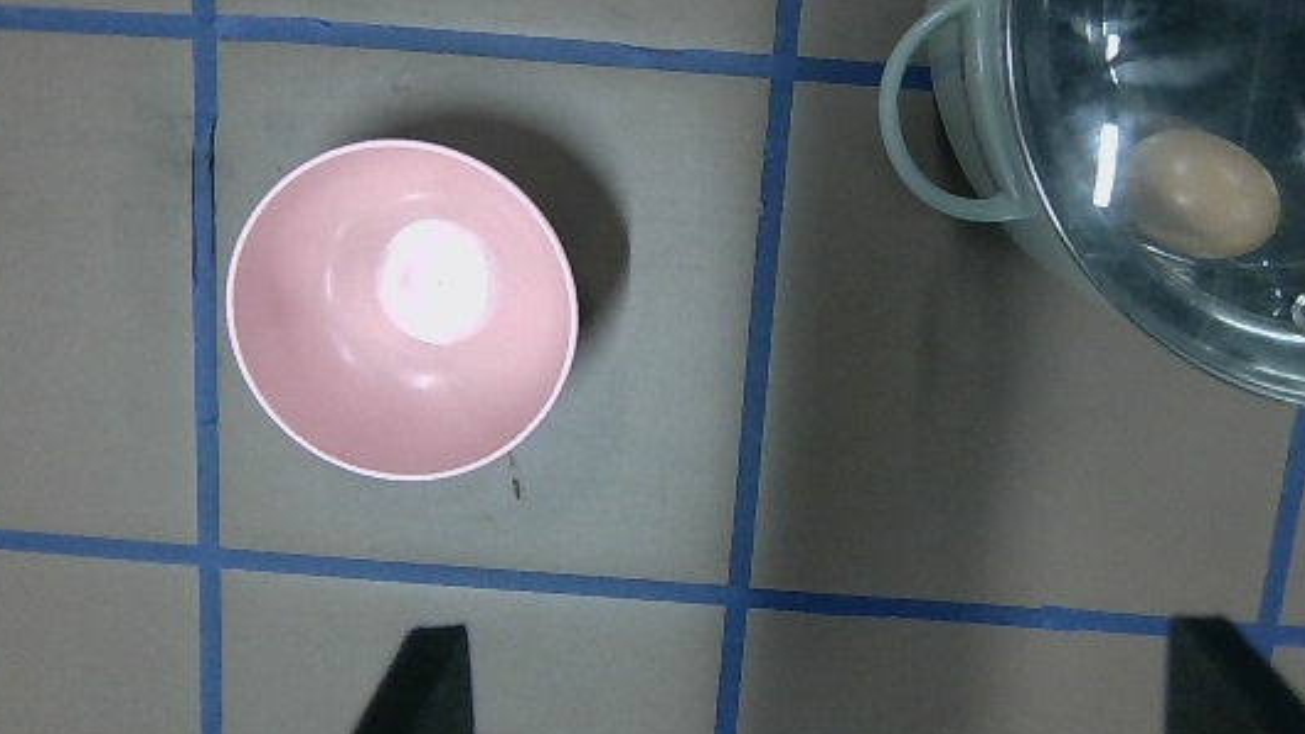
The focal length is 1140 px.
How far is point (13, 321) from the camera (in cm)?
49.4
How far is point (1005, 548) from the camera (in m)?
0.506
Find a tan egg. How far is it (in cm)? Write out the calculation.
Position in the image: (1197, 195)
Endpoints: (1126, 193), (1276, 193)
Span in the image = 1276 − 1126 = 150 px
True span ≈ 5.1 cm
Depth = focal length × true span / span in the image = 1140 × 5.1 / 150 = 38.8 cm
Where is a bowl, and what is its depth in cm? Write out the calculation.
Position in the image: (400, 282)
Endpoints: (227, 310), (577, 310)
Span in the image = 577 − 227 = 350 px
True span ≈ 13.4 cm
Depth = focal length × true span / span in the image = 1140 × 13.4 / 350 = 43.6 cm
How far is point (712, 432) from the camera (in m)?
0.498
